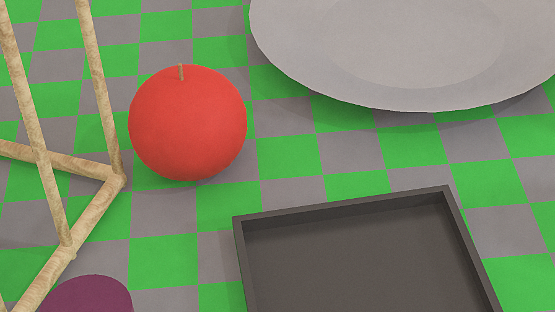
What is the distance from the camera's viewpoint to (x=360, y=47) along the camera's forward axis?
2.028 ft

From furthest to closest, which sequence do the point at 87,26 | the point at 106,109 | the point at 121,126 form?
the point at 121,126 > the point at 106,109 > the point at 87,26

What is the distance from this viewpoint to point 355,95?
560 mm

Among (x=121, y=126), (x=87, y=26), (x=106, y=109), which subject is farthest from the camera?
(x=121, y=126)

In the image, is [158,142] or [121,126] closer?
[158,142]

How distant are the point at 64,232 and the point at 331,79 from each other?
0.20 metres

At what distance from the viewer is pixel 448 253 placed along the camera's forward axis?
0.48 metres

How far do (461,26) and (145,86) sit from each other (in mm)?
237

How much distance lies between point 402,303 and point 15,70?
215mm

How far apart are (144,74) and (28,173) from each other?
0.11 m

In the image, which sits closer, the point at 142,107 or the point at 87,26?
the point at 87,26

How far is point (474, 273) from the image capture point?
1.532 ft

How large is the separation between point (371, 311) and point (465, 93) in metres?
0.17

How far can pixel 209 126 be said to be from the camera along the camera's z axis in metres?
0.50

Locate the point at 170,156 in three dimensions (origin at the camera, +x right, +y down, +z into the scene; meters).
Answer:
(-0.057, 0.000, 0.499)

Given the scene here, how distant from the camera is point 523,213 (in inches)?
19.91

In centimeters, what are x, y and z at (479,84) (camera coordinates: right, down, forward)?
(12.5, -4.4, 57.6)

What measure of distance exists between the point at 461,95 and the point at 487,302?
0.16 meters

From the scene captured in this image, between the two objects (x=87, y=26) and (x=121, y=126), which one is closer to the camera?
(x=87, y=26)

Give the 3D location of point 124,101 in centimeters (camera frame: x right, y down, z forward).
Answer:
(-9.7, -3.5, 59.3)

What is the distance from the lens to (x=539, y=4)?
24.71 inches

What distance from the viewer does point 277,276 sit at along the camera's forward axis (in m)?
0.48

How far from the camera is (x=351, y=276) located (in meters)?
0.47
